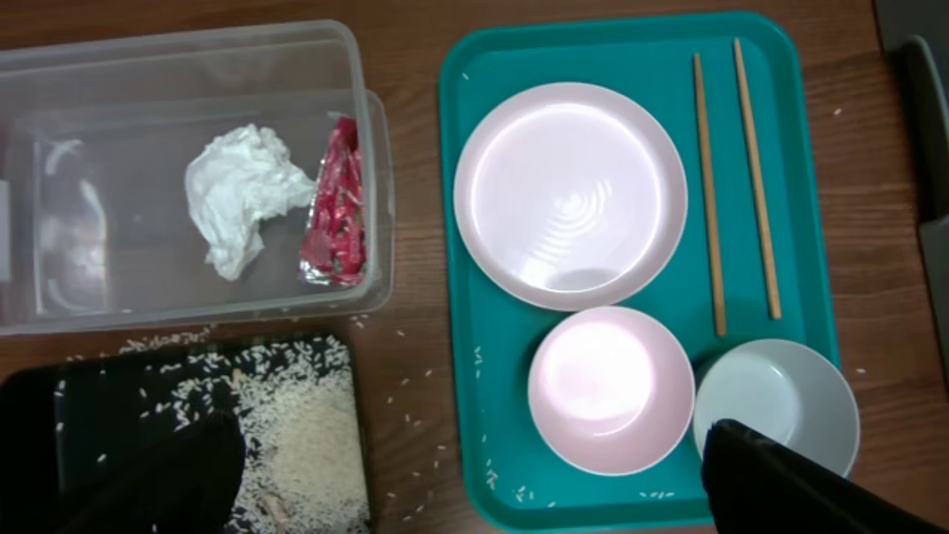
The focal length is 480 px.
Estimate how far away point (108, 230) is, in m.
0.402
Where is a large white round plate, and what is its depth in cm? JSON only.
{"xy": [571, 198], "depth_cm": 40.1}
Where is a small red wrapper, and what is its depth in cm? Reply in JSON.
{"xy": [334, 244], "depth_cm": 38.4}
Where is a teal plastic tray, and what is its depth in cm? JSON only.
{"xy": [627, 57], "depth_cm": 41.4}
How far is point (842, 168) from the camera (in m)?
0.409
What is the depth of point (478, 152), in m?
0.392
